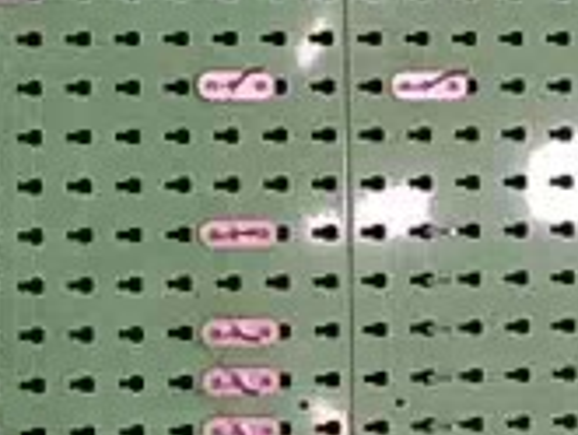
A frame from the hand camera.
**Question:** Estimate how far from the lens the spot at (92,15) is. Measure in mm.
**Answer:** I'd say 752 mm.

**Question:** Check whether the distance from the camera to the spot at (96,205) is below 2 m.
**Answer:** yes

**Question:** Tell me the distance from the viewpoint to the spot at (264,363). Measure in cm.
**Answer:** I'd estimate 76.6 cm.

